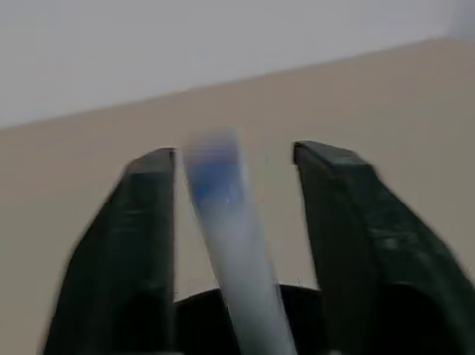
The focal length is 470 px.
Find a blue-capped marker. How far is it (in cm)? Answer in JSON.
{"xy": [226, 215], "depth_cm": 11.0}
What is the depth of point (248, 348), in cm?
12.5
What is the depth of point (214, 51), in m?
0.69
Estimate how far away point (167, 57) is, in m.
0.65
